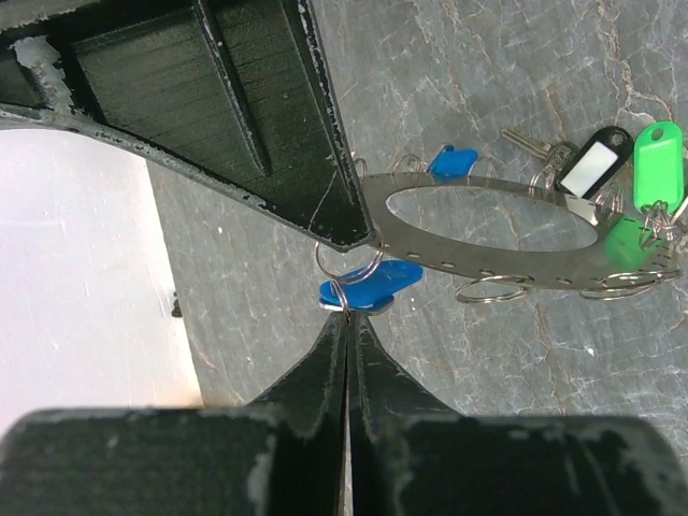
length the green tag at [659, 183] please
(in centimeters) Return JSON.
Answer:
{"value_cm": 3.8}
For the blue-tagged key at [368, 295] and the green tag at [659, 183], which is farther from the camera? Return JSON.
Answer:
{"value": "green tag"}
